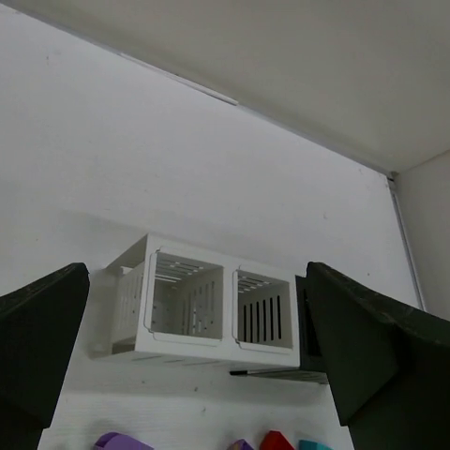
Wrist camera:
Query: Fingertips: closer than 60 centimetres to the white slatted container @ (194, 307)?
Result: yes
